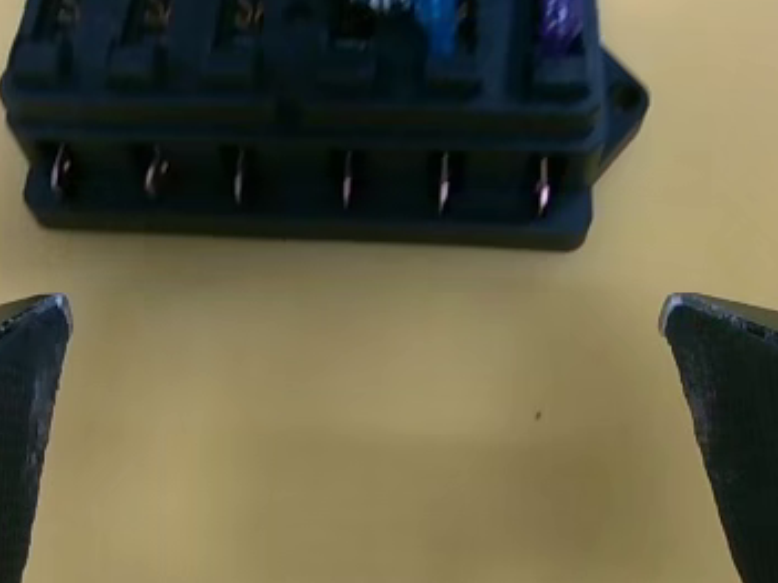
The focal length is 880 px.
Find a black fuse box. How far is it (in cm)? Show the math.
Position in the image: (200, 85)
Edges: (3, 80), (646, 93)
Apparent size = √((646 − 3)² + (93 − 80)²) = 643 px
Real size ≈ 10.2 cm
Distance = focal length × real size ÷ apparent size = 880 × 10.2 ÷ 643 = 14.0 cm
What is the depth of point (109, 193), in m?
0.143
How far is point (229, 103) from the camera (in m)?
0.126
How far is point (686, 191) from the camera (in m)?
0.142
